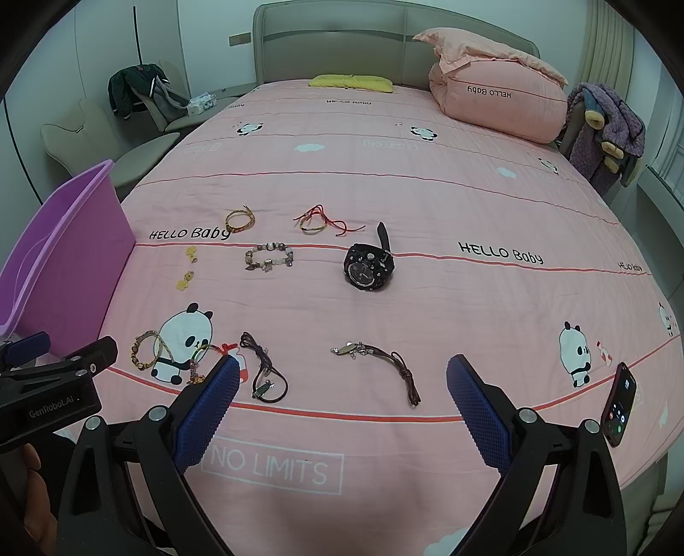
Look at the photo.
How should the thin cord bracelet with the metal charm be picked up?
Gently, pinching the cord.

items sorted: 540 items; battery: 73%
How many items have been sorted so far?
So far, 540 items have been sorted.

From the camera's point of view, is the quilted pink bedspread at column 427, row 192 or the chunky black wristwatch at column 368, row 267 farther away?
quilted pink bedspread

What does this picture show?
A robot's or hand-held gripper's view of a bed with a pink panda-print cover, on which bracelets, a black watch and a phone are laid out beside a purple bin.

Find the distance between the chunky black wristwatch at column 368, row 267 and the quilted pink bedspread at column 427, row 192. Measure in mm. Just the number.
290

